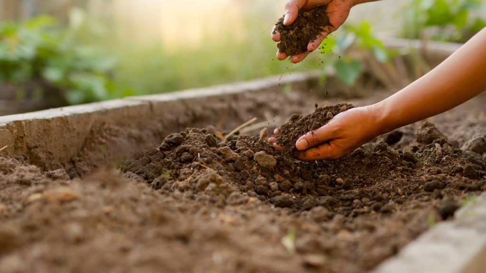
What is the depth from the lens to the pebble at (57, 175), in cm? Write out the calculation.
Opposite edges: (44, 174), (69, 175)
Real size parallel to the image plane ≈ 11.0 cm
Size in pixels = √((69 − 44)² + (175 − 174)²) = 25 px
Focal length ≈ 470 px
Distance = focal length × real size ÷ size in pixels = 470 × 11.0 ÷ 25 = 206.8 cm
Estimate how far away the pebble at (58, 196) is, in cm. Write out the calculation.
Opposite edges: (41, 199), (78, 192)
Real size parallel to the image plane ≈ 11.6 cm
Size in pixels = √((78 − 41)² + (199 − 192)²) = 38 px
Distance = focal length × real size ÷ size in pixels = 470 × 11.6 ÷ 38 = 143.5 cm
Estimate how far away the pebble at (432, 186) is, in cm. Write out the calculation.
Opposite edges: (423, 189), (443, 183)
Real size parallel to the image plane ≈ 8.3 cm
Size in pixels = √((443 − 423)² + (189 − 183)²) = 21 px
Distance = focal length × real size ÷ size in pixels = 470 × 8.3 ÷ 21 = 185.8 cm
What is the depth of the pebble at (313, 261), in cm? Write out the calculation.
Opposite edges: (303, 259), (326, 261)
Real size parallel to the image plane ≈ 6.2 cm
Size in pixels = √((326 − 303)² + (261 − 259)²) = 23 px
Distance = focal length × real size ÷ size in pixels = 470 × 6.2 ÷ 23 = 126.7 cm
